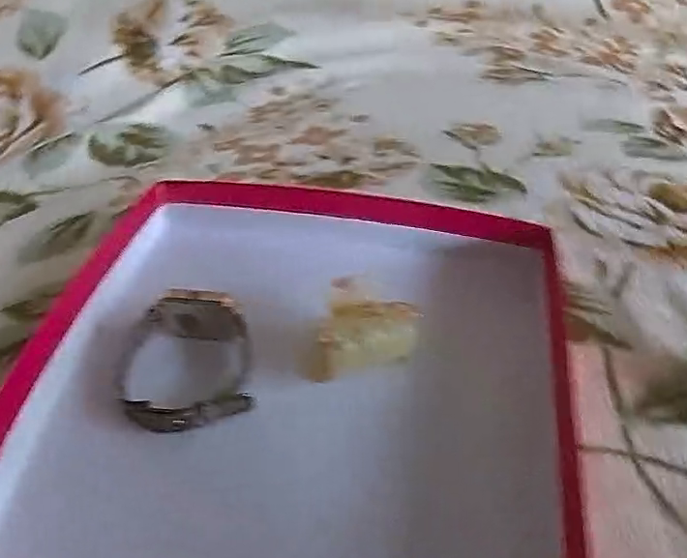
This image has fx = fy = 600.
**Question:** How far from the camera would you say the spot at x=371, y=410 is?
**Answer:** roughly 247 millimeters

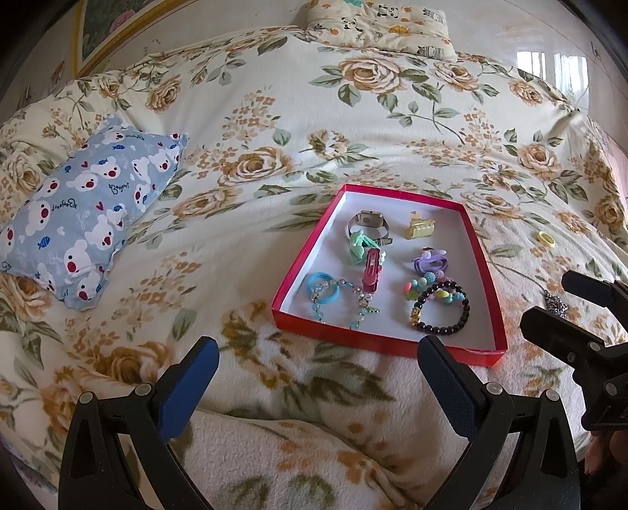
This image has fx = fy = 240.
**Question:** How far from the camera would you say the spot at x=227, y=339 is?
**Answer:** roughly 244 millimeters

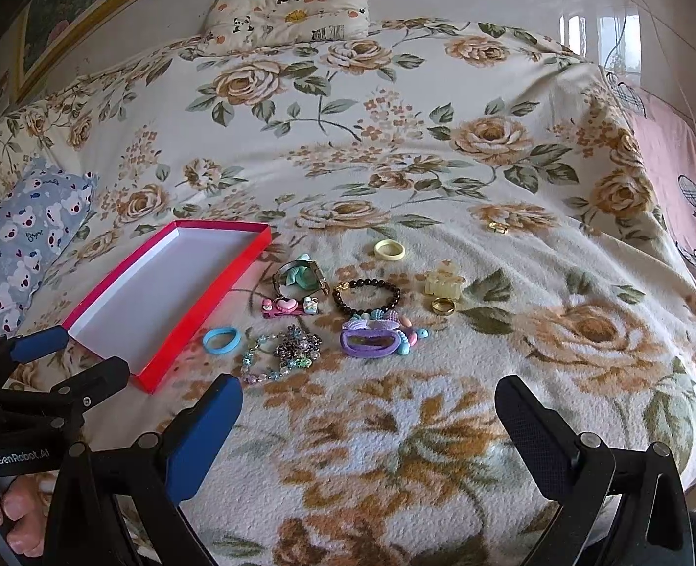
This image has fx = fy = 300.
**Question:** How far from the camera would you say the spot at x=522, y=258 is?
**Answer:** roughly 315 millimeters

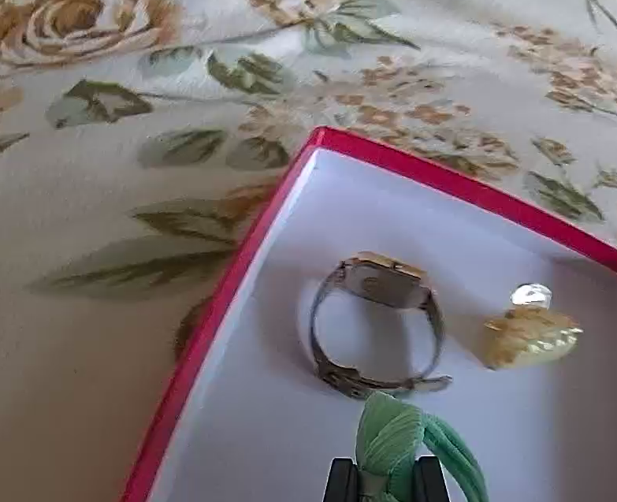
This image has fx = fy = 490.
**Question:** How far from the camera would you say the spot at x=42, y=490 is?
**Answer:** roughly 148 millimeters

